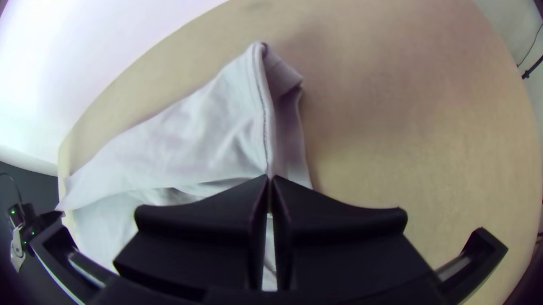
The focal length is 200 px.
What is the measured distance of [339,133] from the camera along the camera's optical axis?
0.132 metres

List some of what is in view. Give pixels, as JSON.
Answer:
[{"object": "shirt", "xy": [192, 135]}]

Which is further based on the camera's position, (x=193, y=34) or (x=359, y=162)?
(x=193, y=34)

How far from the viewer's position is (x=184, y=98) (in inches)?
7.17

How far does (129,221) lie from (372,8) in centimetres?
36.4

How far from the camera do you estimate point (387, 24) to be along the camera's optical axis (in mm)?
137

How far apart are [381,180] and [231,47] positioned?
179 millimetres

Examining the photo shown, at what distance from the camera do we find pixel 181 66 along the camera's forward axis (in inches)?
8.00

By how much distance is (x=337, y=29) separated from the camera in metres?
0.152

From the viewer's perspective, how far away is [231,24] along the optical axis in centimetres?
19.4

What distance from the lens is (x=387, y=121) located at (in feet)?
0.402

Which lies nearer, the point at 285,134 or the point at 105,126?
the point at 285,134

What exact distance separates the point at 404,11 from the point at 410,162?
0.150 metres

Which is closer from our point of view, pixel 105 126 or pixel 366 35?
pixel 366 35

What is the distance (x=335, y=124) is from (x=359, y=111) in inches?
0.81

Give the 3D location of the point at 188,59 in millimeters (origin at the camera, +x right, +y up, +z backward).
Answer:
(-96, 82, -202)

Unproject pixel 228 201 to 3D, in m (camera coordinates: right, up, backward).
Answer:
(-0.014, -0.024, -0.060)

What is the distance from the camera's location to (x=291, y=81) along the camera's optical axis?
0.142 m
